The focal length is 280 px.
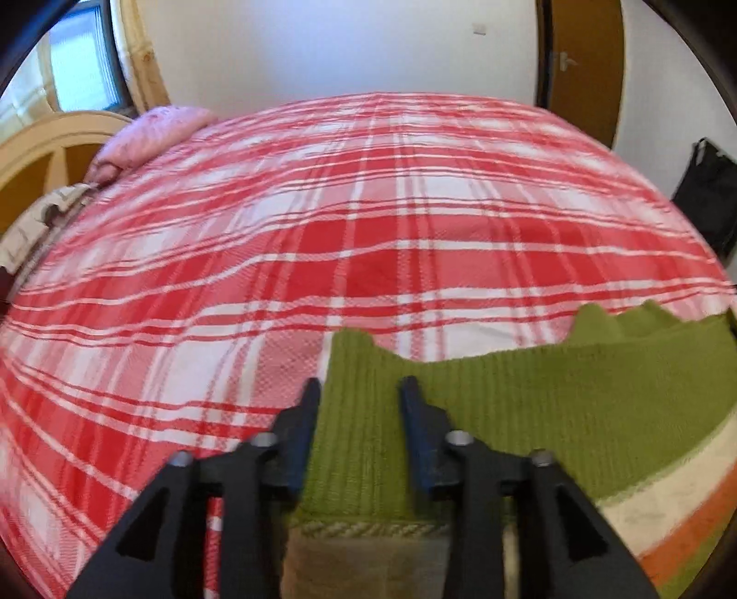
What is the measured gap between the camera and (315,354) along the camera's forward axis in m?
0.15

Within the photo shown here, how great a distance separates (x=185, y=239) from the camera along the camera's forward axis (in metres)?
0.26

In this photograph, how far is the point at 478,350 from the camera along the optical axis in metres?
0.14

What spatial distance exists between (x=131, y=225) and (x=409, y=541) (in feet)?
1.66

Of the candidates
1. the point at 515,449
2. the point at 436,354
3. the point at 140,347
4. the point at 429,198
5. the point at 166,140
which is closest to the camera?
the point at 515,449

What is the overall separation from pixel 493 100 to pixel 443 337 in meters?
0.95

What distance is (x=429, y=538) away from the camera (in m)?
0.07

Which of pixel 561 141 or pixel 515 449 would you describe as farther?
pixel 561 141

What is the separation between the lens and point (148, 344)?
0.17 m

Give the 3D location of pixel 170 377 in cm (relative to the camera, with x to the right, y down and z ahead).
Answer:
(-12.2, 4.0, 14.8)

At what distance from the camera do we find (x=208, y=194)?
1.069 feet

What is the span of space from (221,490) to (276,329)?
0.11m

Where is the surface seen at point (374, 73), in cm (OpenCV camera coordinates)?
(9.4, -158.3, 135.5)

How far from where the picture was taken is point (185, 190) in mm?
359

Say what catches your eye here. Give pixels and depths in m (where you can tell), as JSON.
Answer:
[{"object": "wooden headboard", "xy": [41, 152]}, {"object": "small knitted sweater", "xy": [506, 406], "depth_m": 0.109}, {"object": "pink pillow", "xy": [147, 138], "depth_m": 0.683}]

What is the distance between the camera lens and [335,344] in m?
0.14

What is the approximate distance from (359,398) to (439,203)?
0.18m

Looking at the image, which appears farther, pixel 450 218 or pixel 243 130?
pixel 243 130
